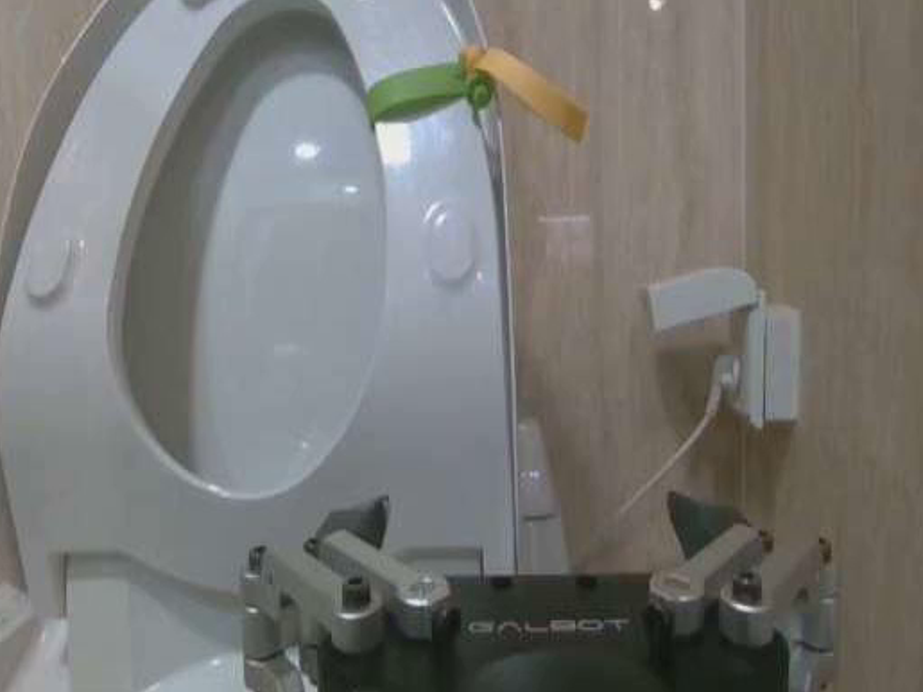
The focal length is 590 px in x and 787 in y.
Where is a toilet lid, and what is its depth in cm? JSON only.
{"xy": [255, 330], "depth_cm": 49.5}
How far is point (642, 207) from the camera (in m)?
0.775
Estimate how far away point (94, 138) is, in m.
0.458
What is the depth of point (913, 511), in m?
0.443
